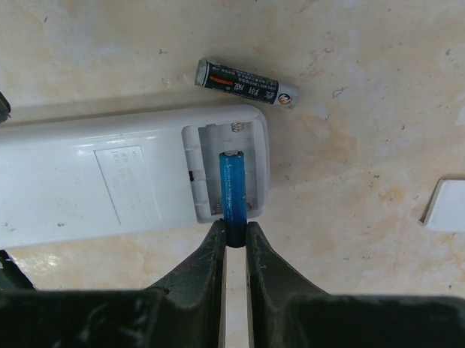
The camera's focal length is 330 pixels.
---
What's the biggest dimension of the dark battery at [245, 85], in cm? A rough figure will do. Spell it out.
Four centimetres.
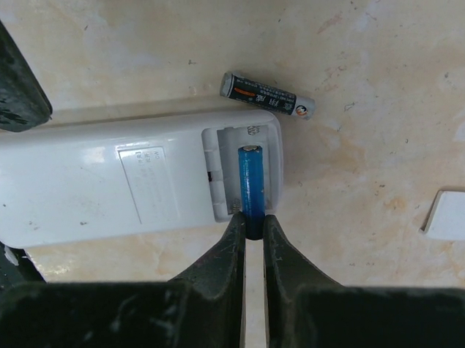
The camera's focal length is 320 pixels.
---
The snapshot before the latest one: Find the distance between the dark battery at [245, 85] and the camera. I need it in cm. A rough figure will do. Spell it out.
Thirteen centimetres.
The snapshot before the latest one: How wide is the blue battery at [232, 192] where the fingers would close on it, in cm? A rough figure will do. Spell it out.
One centimetre.
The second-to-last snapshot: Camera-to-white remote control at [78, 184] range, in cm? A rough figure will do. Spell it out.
Thirteen centimetres.
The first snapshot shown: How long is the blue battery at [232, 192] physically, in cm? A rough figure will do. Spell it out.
Four centimetres.
